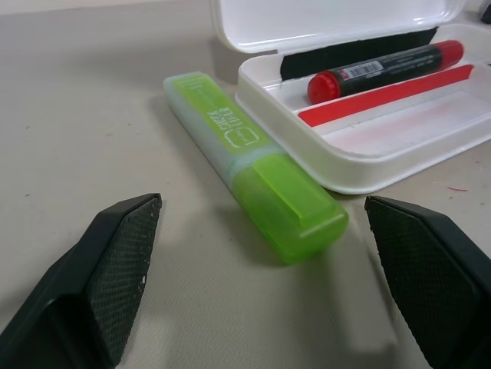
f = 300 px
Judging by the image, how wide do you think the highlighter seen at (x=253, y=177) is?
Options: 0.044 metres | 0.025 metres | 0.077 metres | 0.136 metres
0.025 metres

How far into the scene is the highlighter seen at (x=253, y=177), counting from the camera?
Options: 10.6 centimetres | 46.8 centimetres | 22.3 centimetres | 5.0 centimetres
10.6 centimetres

